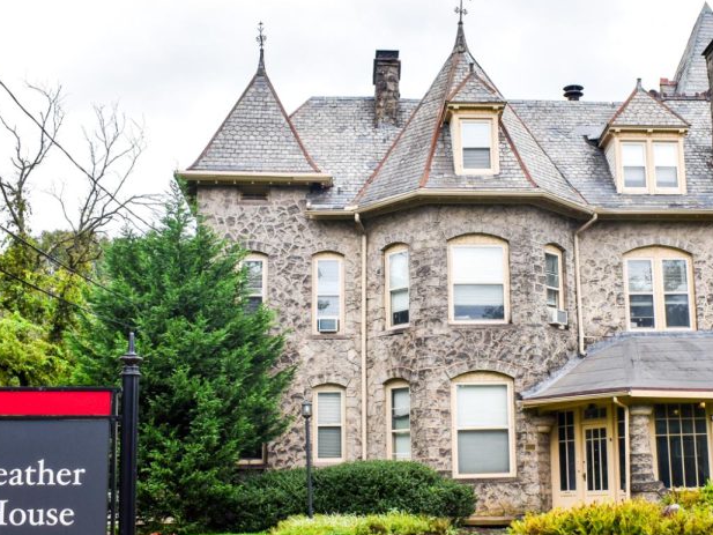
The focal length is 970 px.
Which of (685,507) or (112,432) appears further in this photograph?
(685,507)

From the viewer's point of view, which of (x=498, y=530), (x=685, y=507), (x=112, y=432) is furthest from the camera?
(x=498, y=530)

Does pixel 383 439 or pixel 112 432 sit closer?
pixel 112 432

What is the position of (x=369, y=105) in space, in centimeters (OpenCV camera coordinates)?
(36, -413, 2528)

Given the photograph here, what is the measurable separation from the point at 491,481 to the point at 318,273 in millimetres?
6223

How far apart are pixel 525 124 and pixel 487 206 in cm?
425

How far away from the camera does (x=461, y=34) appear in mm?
23102

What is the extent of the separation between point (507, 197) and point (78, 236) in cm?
1495

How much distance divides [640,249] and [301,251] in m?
7.82

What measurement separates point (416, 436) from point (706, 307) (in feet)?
24.3

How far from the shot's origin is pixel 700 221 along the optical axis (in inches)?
866

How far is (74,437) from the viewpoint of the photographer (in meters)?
3.88

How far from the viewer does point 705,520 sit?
14.8 m

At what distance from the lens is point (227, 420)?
60.8ft

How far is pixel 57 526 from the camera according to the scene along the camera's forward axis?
378 centimetres

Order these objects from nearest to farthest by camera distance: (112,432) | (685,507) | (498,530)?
(112,432) → (685,507) → (498,530)

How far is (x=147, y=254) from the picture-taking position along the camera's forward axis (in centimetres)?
1969

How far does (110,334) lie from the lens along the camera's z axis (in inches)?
749

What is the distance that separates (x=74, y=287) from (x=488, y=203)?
1346cm

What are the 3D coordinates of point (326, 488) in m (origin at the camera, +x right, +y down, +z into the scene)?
(-0.57, 4.28, 18.81)

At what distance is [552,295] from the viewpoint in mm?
21319

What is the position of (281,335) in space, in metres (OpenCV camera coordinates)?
(-1.57, 1.46, 20.91)

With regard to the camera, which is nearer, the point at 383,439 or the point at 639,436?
the point at 639,436
